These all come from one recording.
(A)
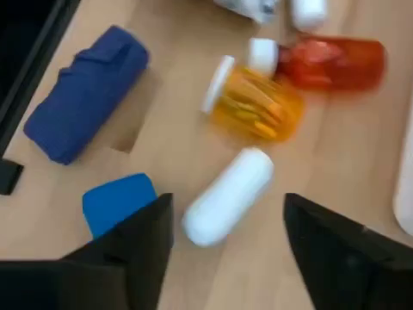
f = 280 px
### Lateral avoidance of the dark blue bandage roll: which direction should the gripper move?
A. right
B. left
A.

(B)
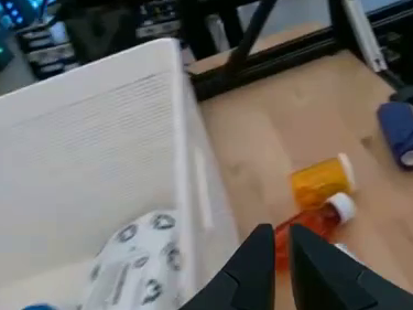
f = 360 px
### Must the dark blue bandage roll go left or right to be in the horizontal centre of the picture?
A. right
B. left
B.

